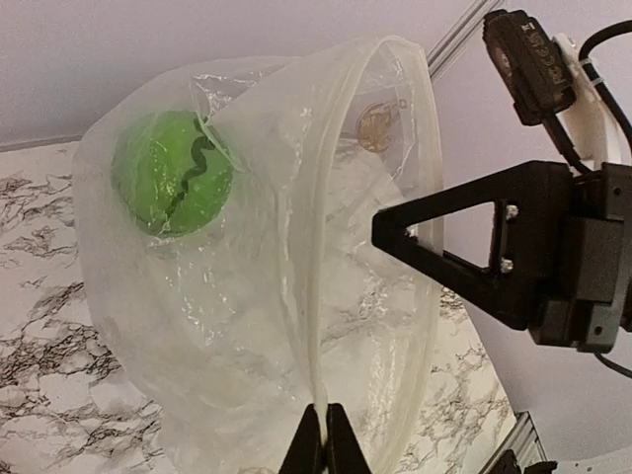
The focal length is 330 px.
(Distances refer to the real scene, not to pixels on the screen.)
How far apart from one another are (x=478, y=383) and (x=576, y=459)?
324 millimetres

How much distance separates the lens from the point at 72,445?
8.71 inches

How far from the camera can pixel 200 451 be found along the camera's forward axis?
11.03 inches

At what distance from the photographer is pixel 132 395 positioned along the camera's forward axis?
0.282 metres

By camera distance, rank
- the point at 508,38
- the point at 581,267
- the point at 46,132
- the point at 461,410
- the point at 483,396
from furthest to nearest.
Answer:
the point at 483,396 → the point at 461,410 → the point at 46,132 → the point at 508,38 → the point at 581,267

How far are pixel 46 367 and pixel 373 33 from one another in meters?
0.666

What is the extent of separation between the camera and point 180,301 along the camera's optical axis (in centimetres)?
32.1

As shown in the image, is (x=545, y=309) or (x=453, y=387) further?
(x=453, y=387)

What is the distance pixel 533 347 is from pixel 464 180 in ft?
1.188

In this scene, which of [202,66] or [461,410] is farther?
[461,410]

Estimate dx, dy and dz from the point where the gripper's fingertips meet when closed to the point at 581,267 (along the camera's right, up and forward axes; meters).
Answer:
(0.080, 0.046, -0.010)

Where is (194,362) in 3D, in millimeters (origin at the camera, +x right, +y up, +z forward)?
(-131, -122, 309)

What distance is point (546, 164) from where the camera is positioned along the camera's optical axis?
103 mm

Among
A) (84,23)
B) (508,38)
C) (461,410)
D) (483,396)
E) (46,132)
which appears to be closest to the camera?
(508,38)

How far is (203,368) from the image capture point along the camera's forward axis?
309 mm

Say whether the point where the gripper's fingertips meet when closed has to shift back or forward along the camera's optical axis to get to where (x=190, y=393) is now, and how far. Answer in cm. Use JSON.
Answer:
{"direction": "forward", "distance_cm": 20.6}

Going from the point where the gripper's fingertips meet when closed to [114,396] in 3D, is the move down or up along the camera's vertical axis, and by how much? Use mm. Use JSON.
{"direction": "down", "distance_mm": 103}

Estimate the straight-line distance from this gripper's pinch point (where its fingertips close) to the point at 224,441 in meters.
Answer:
0.268

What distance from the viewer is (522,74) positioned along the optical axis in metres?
0.112

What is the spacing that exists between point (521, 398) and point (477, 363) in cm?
16.4

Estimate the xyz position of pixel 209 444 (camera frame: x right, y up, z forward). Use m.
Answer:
(-0.115, -0.206, 0.285)

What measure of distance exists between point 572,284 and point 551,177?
40 millimetres

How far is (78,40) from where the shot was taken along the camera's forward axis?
28.4 centimetres

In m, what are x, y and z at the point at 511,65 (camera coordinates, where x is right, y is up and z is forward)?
(0.083, 0.078, 0.116)

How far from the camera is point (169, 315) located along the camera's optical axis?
12.42 inches

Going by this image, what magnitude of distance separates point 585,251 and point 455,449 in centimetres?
49.7

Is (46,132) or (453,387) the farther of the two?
(453,387)
